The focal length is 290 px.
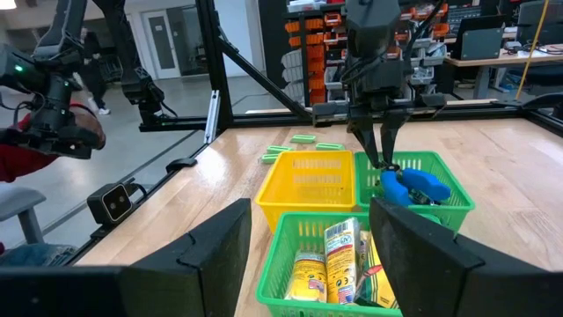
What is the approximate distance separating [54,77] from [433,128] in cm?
73.6

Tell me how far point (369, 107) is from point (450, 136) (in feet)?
1.007

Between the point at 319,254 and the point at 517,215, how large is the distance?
0.260m

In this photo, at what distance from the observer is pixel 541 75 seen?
2.088 metres

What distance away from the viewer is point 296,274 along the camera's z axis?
0.251 meters

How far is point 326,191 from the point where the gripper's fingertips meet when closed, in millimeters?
340

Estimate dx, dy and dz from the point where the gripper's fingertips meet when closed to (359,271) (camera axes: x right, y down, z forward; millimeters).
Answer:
(55, 74, 127)

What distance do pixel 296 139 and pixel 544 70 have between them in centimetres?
244.6

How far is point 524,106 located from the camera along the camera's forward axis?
64.0cm

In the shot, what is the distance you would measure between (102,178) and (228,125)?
2.374 meters

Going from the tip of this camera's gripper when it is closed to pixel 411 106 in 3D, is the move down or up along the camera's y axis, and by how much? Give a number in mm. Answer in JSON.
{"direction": "up", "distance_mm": 91}

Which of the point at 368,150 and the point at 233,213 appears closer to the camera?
the point at 233,213

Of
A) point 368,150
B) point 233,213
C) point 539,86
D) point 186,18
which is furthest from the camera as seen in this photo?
point 186,18

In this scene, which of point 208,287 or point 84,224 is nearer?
point 208,287

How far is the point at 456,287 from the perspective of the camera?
0.060 metres

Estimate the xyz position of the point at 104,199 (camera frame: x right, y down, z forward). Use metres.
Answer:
(-0.247, 0.055, 0.398)

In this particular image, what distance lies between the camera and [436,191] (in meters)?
0.293

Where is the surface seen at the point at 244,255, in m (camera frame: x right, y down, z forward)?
(-0.012, 0.031, 0.094)

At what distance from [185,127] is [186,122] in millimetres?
14

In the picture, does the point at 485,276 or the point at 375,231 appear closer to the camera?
the point at 485,276

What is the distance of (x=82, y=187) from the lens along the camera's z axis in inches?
98.14

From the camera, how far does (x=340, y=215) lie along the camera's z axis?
0.293 metres

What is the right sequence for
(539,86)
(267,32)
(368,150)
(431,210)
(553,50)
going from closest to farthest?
(431,210), (368,150), (553,50), (539,86), (267,32)

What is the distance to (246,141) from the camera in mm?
699

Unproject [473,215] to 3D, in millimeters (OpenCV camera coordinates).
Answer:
(244, 69, 357)

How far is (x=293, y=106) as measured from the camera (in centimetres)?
78.1

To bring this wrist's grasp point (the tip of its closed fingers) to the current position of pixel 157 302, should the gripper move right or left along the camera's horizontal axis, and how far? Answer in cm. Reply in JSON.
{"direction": "left", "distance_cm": 2.9}
